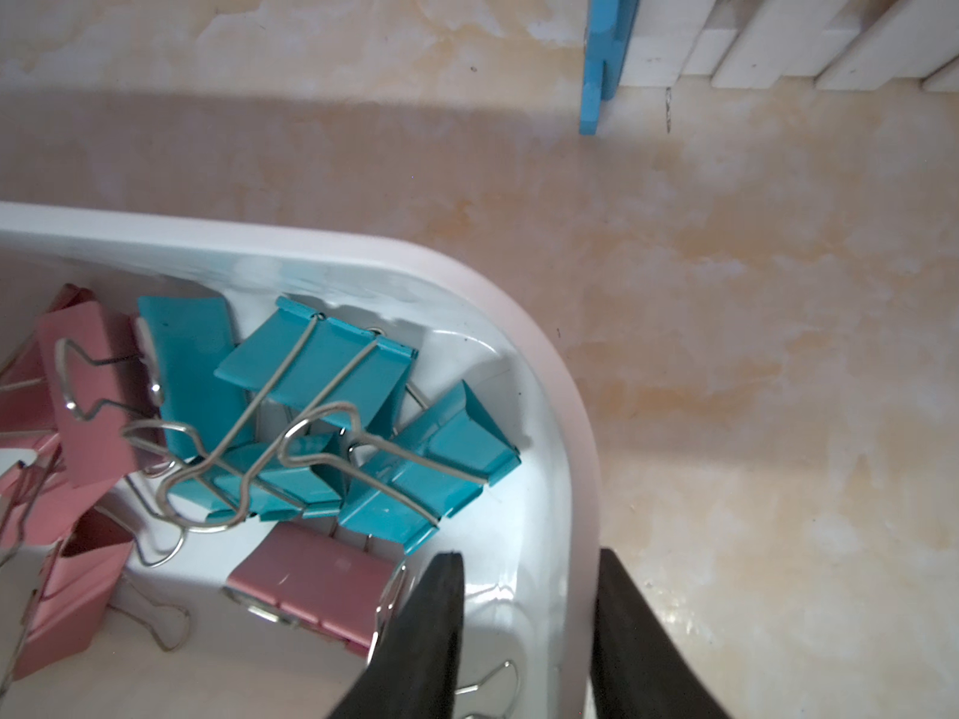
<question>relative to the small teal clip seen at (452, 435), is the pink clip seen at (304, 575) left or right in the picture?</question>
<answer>left</answer>
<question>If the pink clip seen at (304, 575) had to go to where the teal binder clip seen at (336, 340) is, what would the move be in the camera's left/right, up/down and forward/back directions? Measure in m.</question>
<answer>right: 0.014, up: 0.075, back: 0.006</answer>
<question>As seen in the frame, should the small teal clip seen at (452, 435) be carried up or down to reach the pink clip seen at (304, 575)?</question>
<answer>down</answer>
